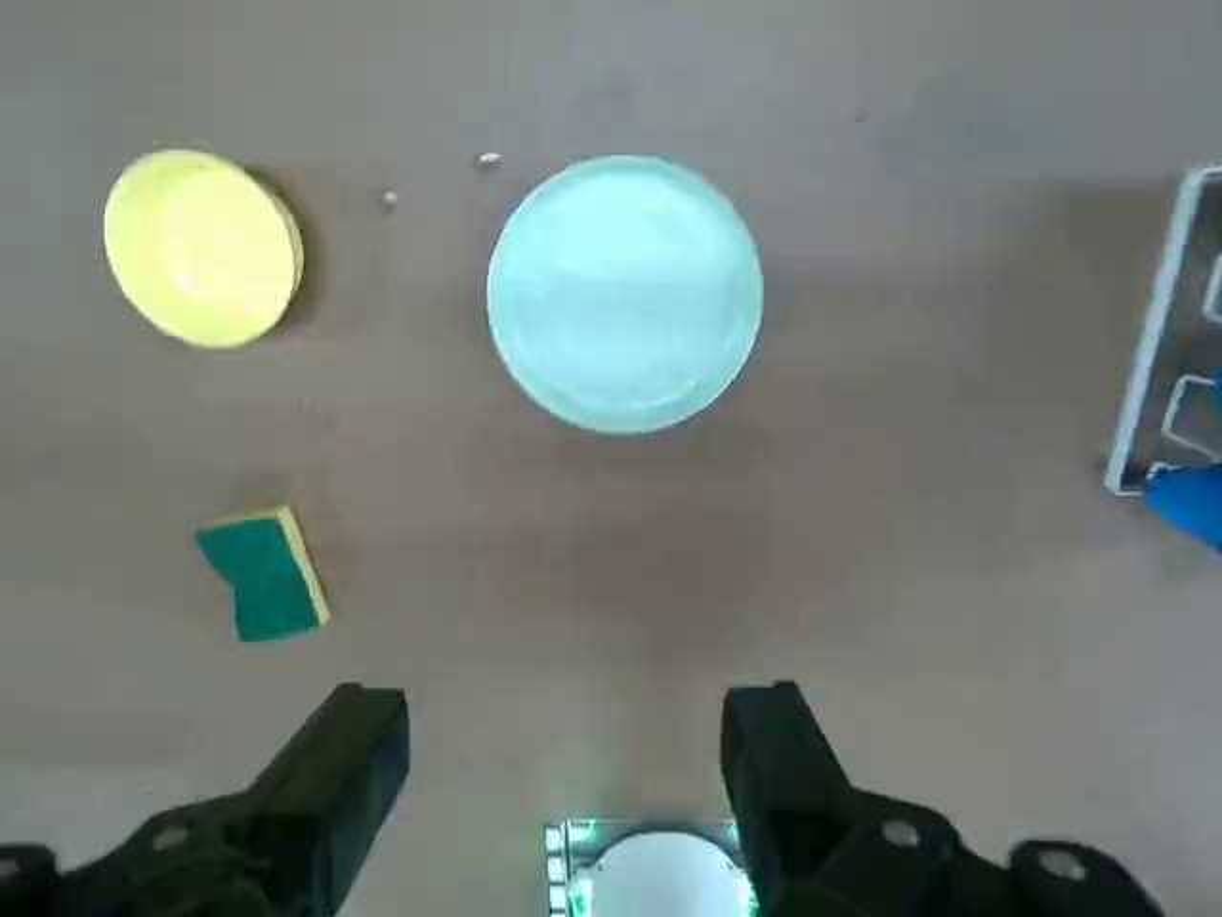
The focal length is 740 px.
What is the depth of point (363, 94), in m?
0.47
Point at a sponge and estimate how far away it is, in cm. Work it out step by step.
Position in the image: (256, 549)
Edges: (232, 586), (308, 559)
Size in the image = sqrt((308 - 232)^2 + (586 - 559)^2) = 81 px
Physical size: about 6.4 cm
Depth = focal length * physical size / size in the image = 740 * 6.4 / 81 = 58.5 cm
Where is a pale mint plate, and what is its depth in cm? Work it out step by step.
Position in the image: (625, 277)
Edges: (487, 295), (762, 295)
Size in the image = 762 - 487 = 275 px
Physical size: about 18.4 cm
Depth = focal length * physical size / size in the image = 740 * 18.4 / 275 = 49.5 cm
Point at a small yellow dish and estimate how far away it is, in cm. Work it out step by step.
Position in the image: (201, 243)
Edges: (145, 316), (253, 179)
Size in the image = sqrt((253 - 145)^2 + (316 - 179)^2) = 174 px
Physical size: about 11.4 cm
Depth = focal length * physical size / size in the image = 740 * 11.4 / 174 = 48.5 cm
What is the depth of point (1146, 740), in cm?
64.5
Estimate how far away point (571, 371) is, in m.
0.53
